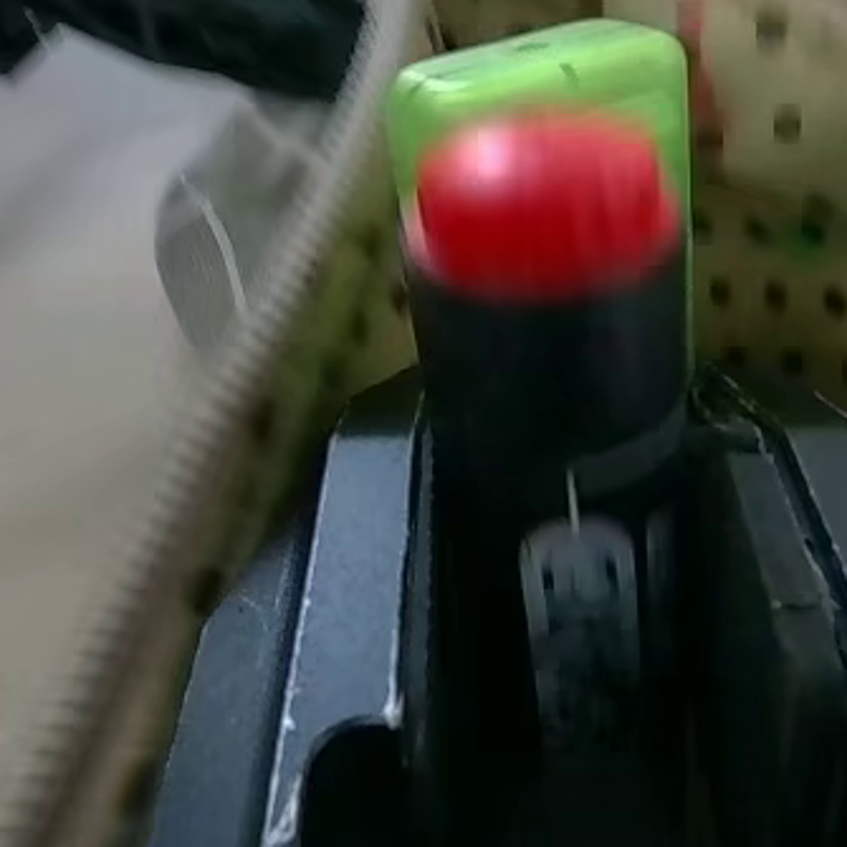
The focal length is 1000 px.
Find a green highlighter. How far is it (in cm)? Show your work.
Position in the image: (615, 67)
Endpoints: (388, 107), (686, 110)
Size in the image = √((686 − 388)² + (110 − 107)²) = 298 px
True size ≈ 2.3 cm
Depth = focal length × true size / size in the image = 1000 × 2.3 / 298 = 7.7 cm
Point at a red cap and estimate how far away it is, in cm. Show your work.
Position in the image: (537, 206)
Endpoints: (415, 206), (676, 206)
Size in the image = 676 − 415 = 261 px
True size ≈ 1.7 cm
Depth = focal length × true size / size in the image = 1000 × 1.7 / 261 = 6.5 cm
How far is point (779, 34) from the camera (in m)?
0.100
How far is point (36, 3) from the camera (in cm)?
14.6
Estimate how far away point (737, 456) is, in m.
0.072
